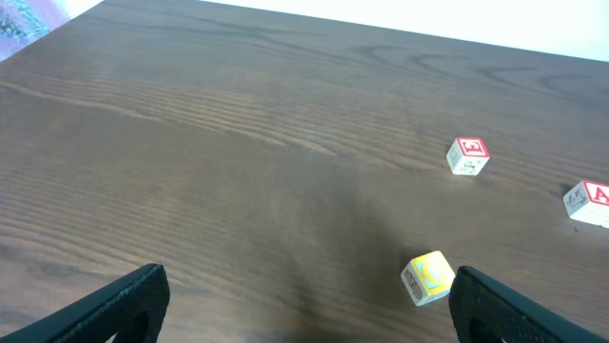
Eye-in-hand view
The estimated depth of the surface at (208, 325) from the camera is 24.2 cm.
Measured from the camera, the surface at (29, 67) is 44.5 cm away.
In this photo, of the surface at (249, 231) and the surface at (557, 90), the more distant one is the surface at (557, 90).
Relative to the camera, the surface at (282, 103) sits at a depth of 41.9 cm.
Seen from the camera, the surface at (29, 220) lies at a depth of 29.1 cm.
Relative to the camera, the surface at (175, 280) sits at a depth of 26.3 cm.
